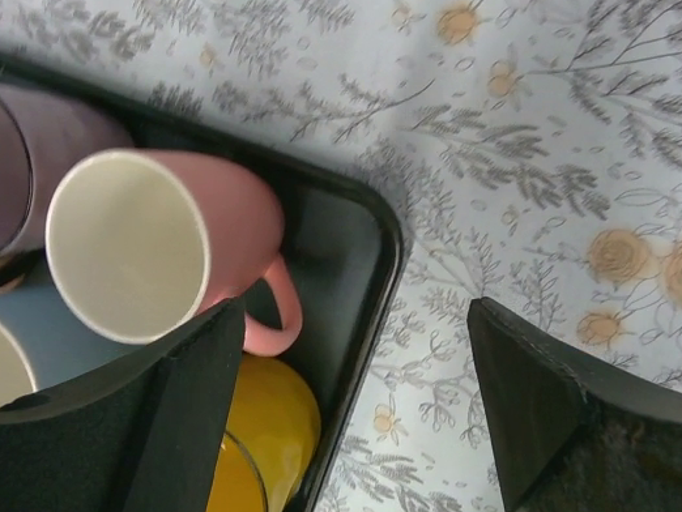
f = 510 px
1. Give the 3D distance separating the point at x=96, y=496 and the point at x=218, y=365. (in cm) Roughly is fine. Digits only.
6
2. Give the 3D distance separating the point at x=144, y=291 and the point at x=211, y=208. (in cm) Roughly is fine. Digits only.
6
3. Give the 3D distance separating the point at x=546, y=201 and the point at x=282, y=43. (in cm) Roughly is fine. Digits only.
17
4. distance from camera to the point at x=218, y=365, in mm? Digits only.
125
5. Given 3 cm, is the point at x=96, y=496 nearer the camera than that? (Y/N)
N
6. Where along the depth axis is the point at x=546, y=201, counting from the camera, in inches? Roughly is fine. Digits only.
10
